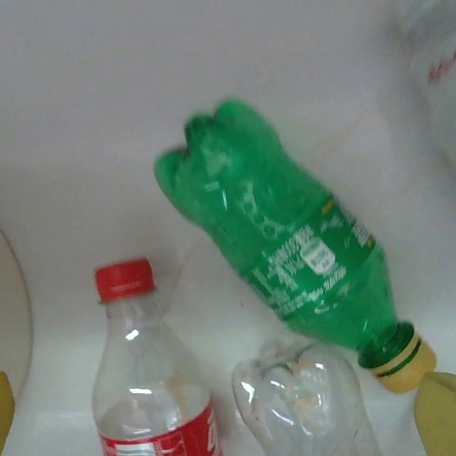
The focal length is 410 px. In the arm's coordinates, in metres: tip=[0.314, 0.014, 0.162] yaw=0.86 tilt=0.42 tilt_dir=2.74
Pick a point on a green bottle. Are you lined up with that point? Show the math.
Green bottle: at (293, 248)
Going straight down, the gripper lands at: (246, 290)
Gap right in the picture ~ 0.023 m
Gap up in the picture ~ 0.029 m
Picture right, in the arm's axes = (cos(yaw), sin(yaw)) = (cos(0.86), sin(0.86)) = (0.652, 0.758)
Picture up, in the arm's axes = (-sin(yaw), cos(yaw)) = (-0.758, 0.652)
Move = gap right * picture right + gap up * picture up = 0.023 * (0.652, 0.758) + 0.029 * (-0.758, 0.652) = (-0.007, 0.036) m
Goal = tip + move = (0.314, 0.014) + (-0.007, 0.036) = (0.307, 0.050) m
Length of the move = sqrt((-0.007)**2 + 0.036**2) = 0.037 m
Lined up (within 0.02 m)? 0.037 >= 0.02, so no
